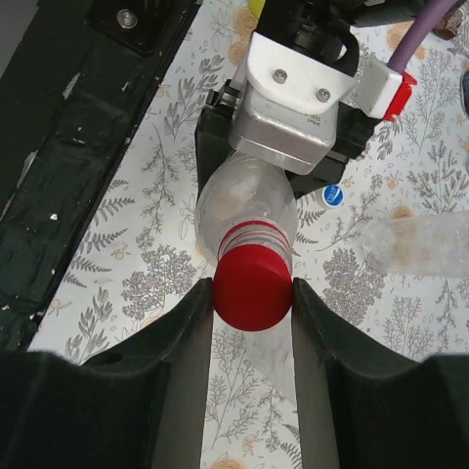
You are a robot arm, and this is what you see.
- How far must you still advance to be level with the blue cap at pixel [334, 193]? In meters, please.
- 0.246 m ahead.
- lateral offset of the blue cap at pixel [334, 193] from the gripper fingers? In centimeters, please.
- About 9.0 cm to the right, I think.
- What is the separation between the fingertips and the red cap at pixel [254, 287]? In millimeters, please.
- 7 mm away.
